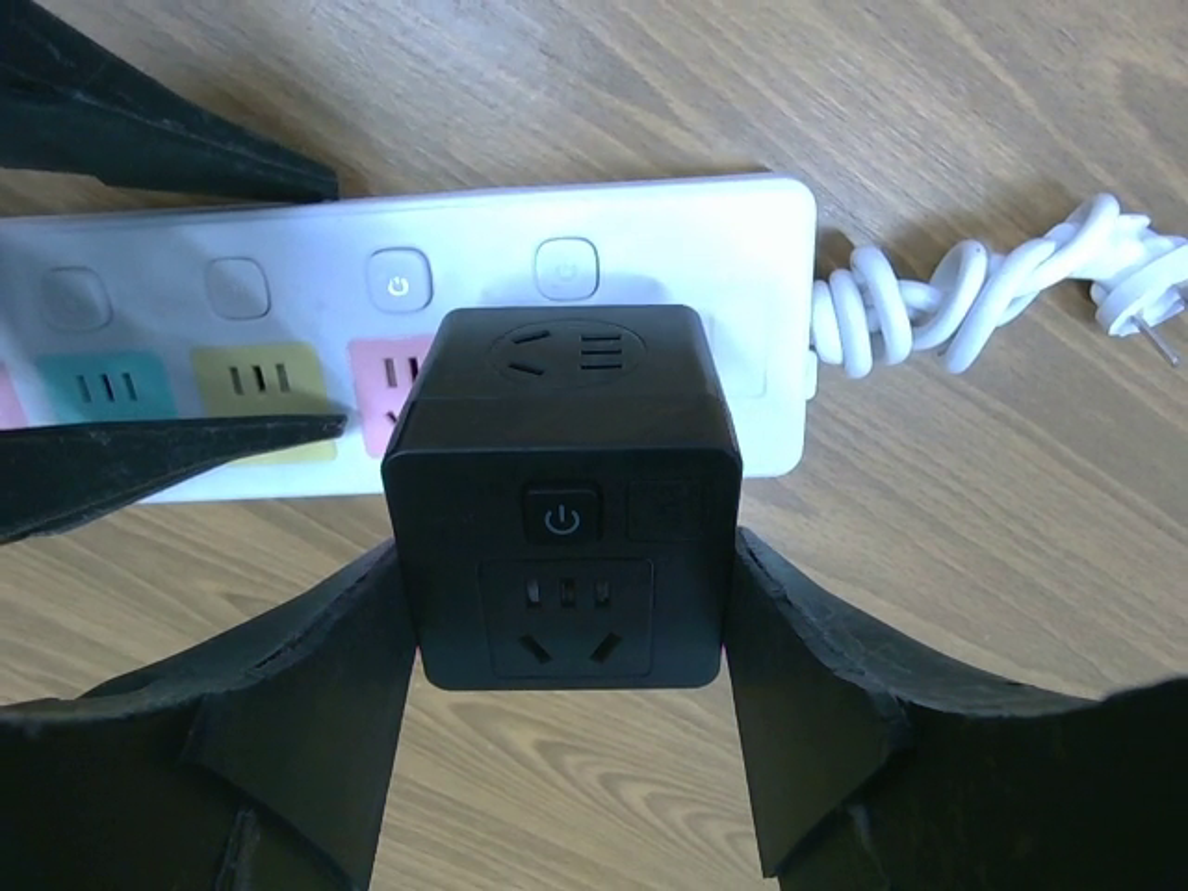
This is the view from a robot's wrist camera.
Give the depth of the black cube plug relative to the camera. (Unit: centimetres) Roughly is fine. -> 12 cm
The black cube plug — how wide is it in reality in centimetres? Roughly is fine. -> 6 cm
